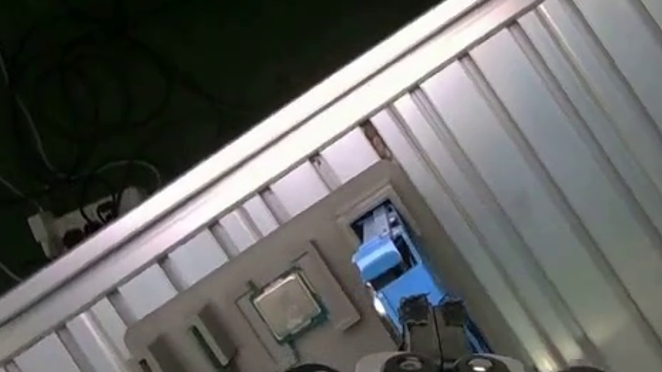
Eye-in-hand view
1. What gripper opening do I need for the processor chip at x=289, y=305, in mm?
approx. 33mm
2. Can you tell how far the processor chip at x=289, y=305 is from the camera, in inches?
approx. 13.6in
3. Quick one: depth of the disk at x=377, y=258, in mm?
approx. 210mm
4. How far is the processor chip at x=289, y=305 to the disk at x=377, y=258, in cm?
approx. 16.0cm
